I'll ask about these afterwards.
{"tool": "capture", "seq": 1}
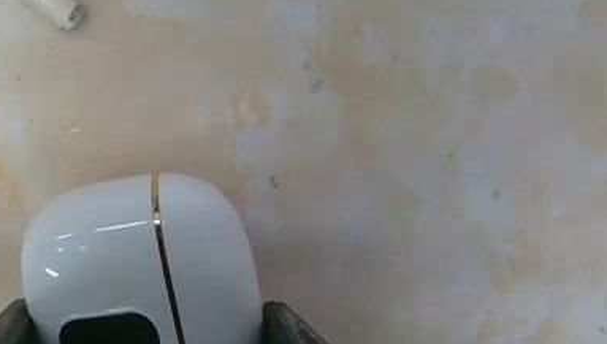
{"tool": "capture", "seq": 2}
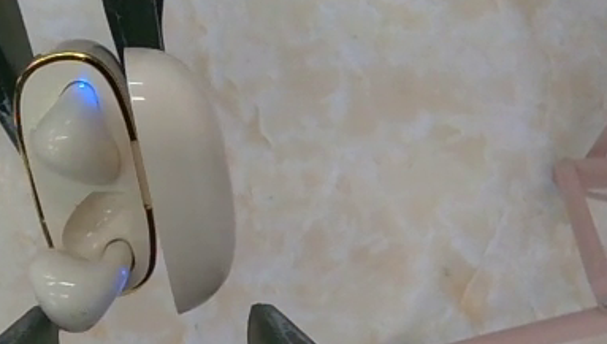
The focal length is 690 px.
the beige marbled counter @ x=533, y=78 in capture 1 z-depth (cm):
15.9
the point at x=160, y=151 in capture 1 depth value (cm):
14.4
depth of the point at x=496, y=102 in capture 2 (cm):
49.1
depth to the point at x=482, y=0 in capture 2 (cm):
49.1
